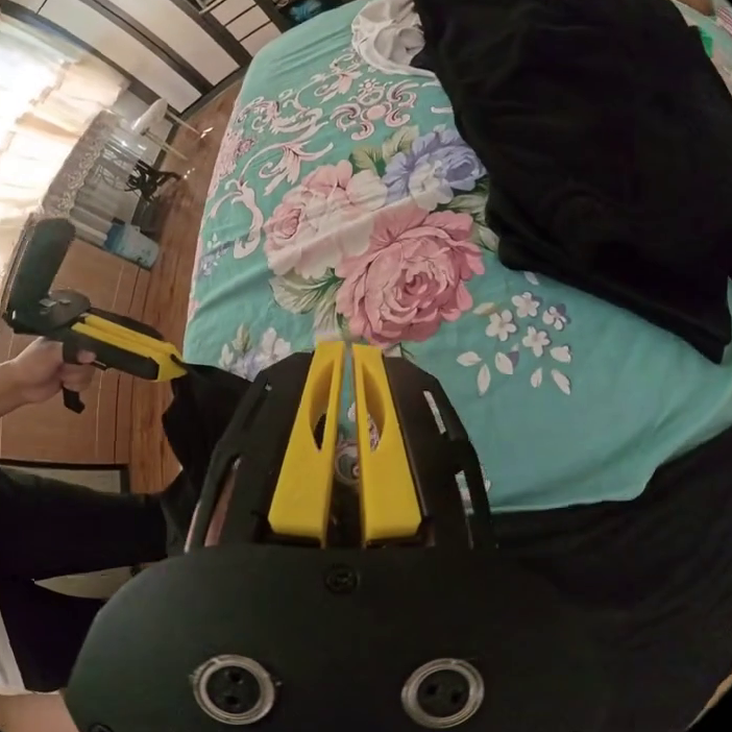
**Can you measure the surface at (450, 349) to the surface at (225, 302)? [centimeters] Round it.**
23 centimeters

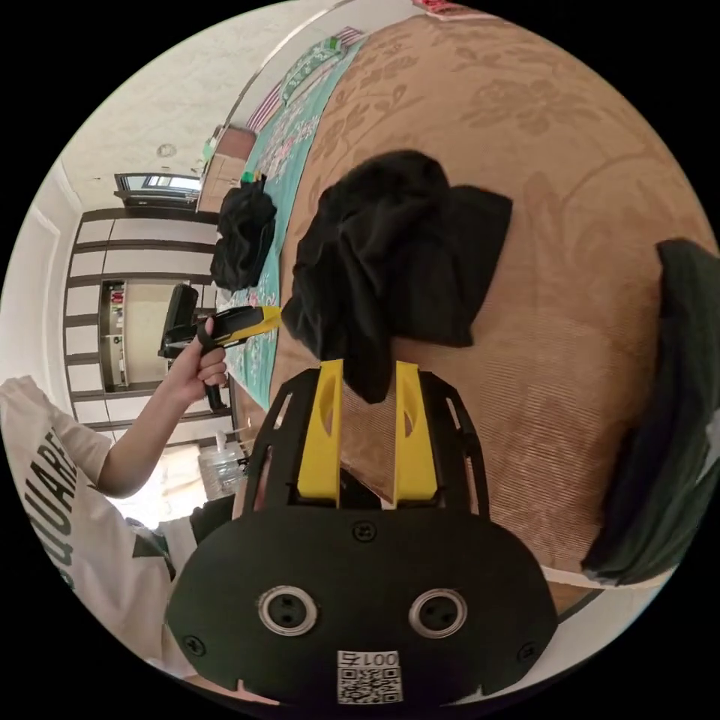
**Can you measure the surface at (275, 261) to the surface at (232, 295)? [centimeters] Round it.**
45 centimeters

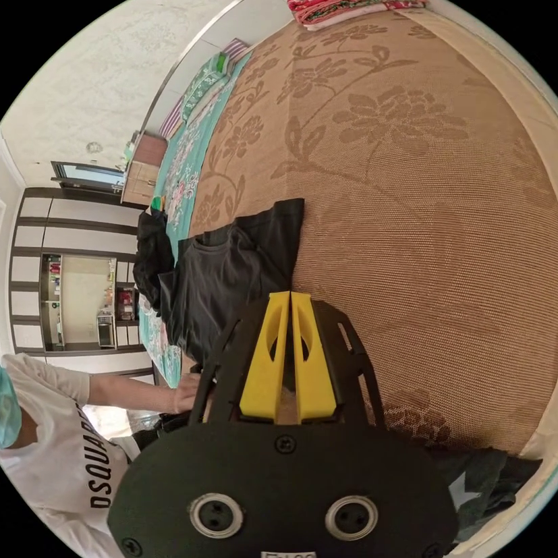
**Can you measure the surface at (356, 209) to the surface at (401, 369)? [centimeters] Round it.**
20 centimeters

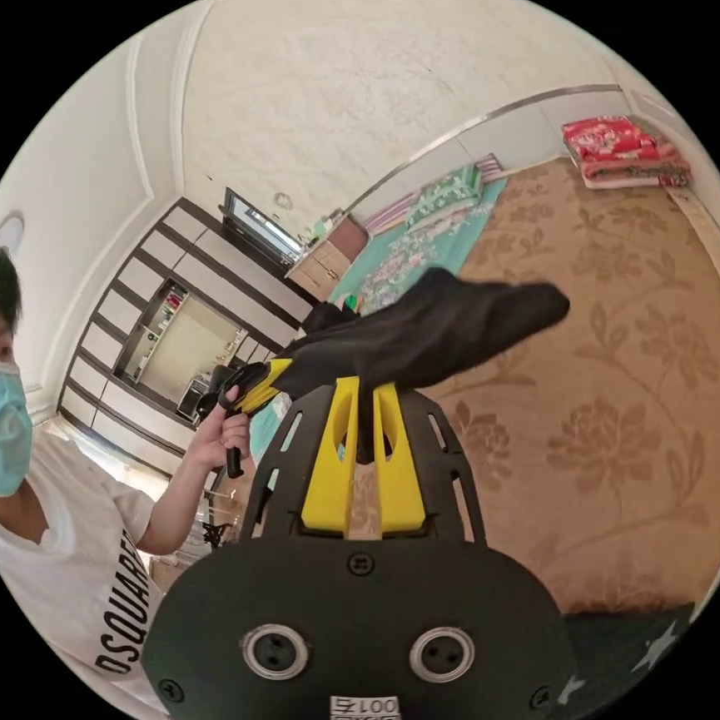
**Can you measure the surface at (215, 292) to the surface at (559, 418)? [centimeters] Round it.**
362 centimeters

